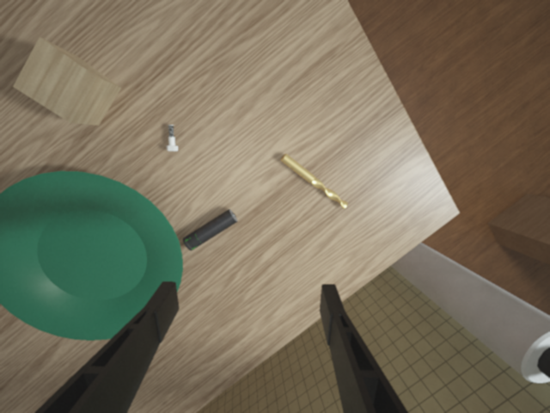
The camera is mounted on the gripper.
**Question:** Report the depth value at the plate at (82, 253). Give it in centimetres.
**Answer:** roughly 21.7 centimetres

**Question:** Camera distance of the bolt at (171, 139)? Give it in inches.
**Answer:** roughly 7.9 inches

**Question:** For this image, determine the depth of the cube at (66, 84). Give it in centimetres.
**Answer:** roughly 15.7 centimetres

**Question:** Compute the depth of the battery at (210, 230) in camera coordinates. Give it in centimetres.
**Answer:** roughly 21.8 centimetres

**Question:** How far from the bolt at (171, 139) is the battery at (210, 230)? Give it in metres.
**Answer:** roughly 0.082 metres

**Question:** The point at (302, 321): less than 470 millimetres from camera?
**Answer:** yes

